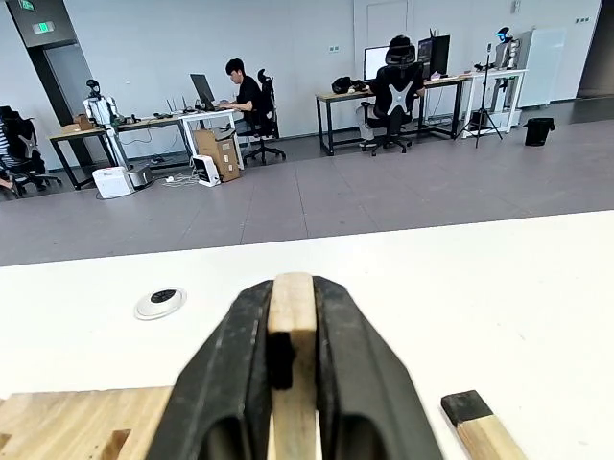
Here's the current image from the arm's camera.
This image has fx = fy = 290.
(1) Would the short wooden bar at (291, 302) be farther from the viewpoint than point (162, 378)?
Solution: no
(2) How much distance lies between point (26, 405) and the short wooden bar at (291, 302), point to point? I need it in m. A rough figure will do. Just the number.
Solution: 0.28
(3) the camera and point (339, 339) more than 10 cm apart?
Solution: no
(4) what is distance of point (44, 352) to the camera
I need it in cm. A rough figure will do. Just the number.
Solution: 32
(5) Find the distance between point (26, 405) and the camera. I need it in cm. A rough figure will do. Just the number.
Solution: 22
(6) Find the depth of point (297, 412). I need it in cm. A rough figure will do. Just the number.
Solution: 8
